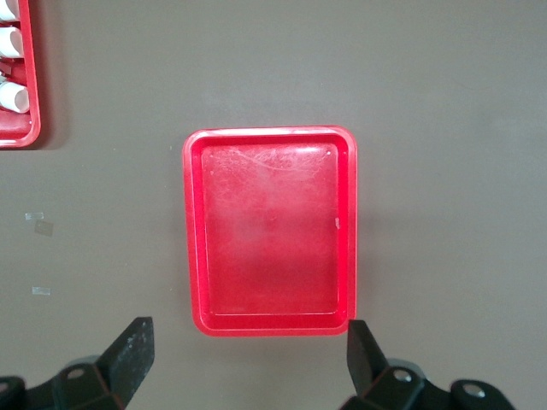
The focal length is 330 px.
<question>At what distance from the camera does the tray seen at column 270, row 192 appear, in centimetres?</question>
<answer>~53.8 centimeters</answer>
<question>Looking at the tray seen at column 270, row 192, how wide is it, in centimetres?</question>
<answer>~26.5 centimeters</answer>
